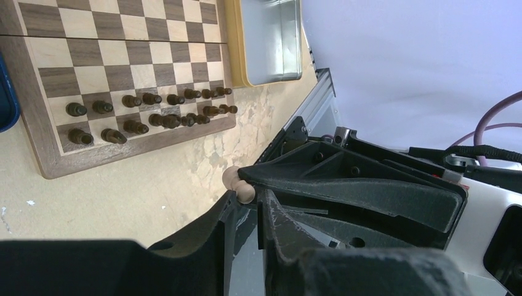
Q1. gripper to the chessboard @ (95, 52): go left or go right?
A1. left

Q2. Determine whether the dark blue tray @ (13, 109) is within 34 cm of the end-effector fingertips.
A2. yes

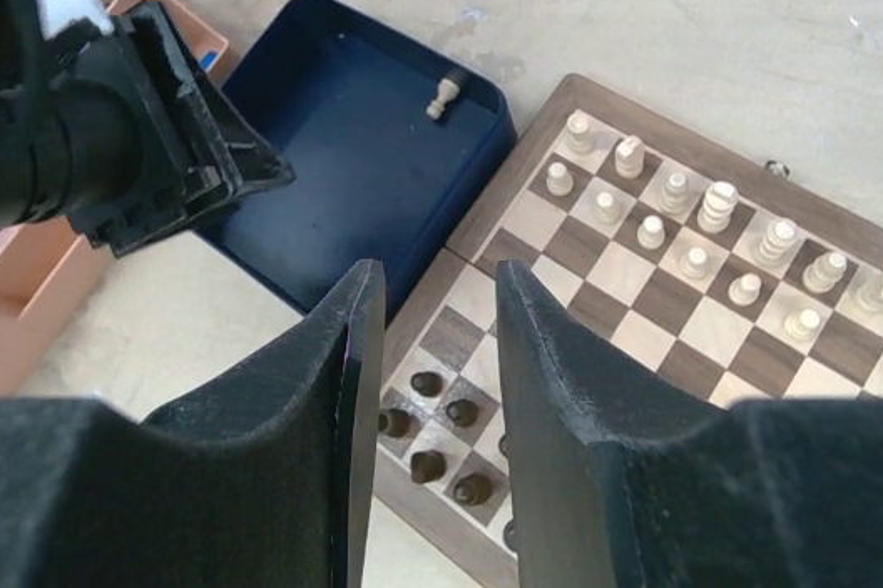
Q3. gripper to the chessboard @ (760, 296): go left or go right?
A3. right

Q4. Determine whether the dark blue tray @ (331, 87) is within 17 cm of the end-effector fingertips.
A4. no

